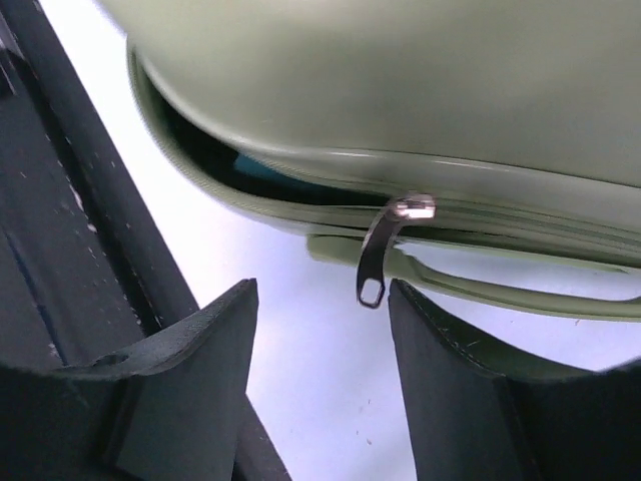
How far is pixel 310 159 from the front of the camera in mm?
140

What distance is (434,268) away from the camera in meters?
0.258

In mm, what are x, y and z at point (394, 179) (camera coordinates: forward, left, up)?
(141, -25, 22)

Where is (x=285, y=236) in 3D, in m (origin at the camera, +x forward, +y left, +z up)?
(0.275, 0.026, 0.003)

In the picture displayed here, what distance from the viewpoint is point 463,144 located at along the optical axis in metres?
0.129

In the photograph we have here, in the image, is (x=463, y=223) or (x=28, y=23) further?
(x=28, y=23)

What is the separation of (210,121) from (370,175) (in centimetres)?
6.1

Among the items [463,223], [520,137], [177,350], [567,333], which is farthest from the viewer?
[567,333]

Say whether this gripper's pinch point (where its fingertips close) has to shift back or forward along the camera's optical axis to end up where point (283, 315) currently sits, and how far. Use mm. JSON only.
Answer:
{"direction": "forward", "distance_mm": 118}

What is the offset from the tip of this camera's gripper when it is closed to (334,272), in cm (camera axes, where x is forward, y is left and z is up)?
(11.8, -0.8, -0.4)

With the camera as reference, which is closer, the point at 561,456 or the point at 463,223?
the point at 561,456

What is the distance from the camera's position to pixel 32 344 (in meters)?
0.284

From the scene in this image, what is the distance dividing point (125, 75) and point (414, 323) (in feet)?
1.048

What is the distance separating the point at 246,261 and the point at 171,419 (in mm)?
211

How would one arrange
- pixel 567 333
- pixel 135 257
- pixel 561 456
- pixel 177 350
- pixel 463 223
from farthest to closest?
pixel 135 257, pixel 567 333, pixel 463 223, pixel 177 350, pixel 561 456

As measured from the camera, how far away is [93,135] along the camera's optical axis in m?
0.312

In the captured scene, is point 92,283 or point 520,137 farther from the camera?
point 92,283

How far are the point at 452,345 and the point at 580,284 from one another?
0.685 ft

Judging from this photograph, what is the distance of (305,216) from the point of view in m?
0.164

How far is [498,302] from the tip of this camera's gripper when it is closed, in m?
0.090

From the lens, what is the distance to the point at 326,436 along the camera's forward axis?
254 mm

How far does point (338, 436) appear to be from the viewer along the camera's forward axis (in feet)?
0.829

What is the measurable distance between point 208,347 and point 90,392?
0.043m

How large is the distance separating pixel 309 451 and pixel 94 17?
0.376m

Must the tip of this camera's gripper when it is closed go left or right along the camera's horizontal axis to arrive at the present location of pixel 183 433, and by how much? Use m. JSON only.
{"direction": "left", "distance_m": 0.025}

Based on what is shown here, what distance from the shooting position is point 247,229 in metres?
0.280

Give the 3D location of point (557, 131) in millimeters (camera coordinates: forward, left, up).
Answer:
(122, -73, 34)
